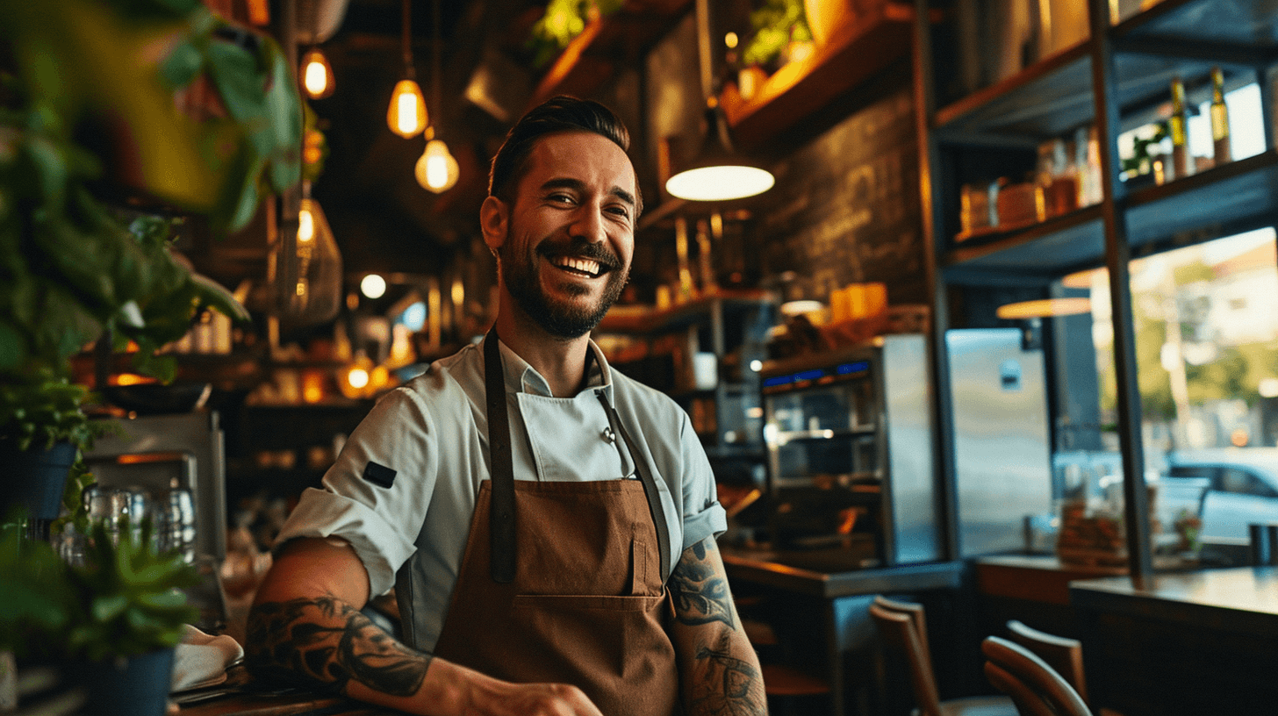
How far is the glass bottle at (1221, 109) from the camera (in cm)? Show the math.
Endpoints: (1215, 66), (1222, 163)
Real span ≈ 26.8 cm
Span in pixels = √((1222 - 1215)² + (163 - 66)²) = 97 px
Focal length ≈ 960 px
Distance = focal length · real span / span in pixels = 960 · 26.8 / 97 = 265.2 cm
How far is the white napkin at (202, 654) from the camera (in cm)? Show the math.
Endpoints: (174, 658), (242, 658)
Real span ≈ 9.1 cm
Span in pixels = 242 - 174 = 68 px
Distance = focal length · real span / span in pixels = 960 · 9.1 / 68 = 128.5 cm
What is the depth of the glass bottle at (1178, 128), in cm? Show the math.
Endpoints: (1175, 77), (1181, 178)
Real span ≈ 28.6 cm
Span in pixels = √((1181 - 1175)² + (178 - 77)²) = 101 px
Distance = focal length · real span / span in pixels = 960 · 28.6 / 101 = 271.8 cm
